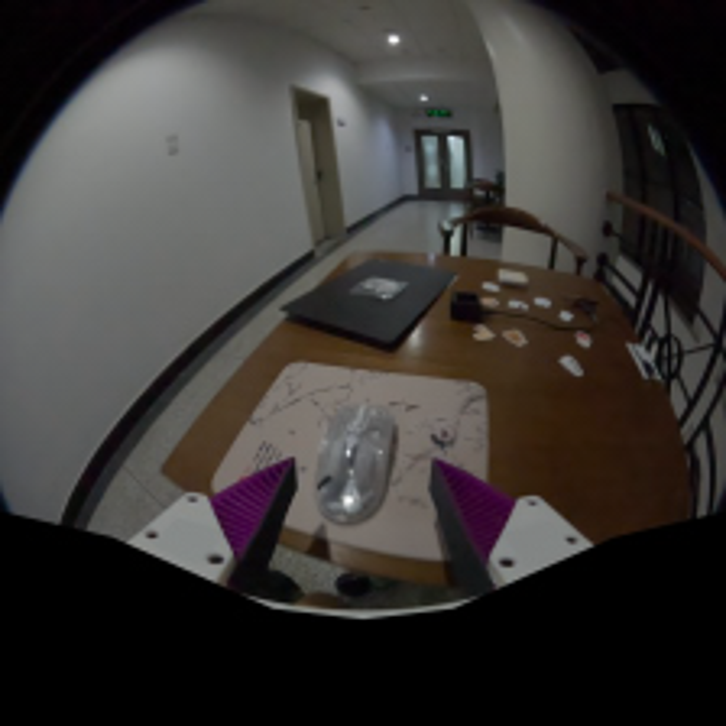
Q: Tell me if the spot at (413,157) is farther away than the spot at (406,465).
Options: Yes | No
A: Yes
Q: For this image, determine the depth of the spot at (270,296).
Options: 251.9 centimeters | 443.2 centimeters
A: 251.9 centimeters
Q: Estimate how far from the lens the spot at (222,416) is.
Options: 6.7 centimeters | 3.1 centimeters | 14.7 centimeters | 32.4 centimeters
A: 32.4 centimeters
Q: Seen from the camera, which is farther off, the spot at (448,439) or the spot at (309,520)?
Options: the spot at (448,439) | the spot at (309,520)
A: the spot at (448,439)
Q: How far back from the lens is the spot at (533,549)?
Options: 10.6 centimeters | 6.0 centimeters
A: 6.0 centimeters
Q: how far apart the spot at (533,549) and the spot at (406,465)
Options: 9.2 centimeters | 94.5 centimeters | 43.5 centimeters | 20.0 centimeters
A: 20.0 centimeters
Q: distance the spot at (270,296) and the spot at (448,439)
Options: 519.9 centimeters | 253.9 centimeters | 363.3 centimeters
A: 253.9 centimeters
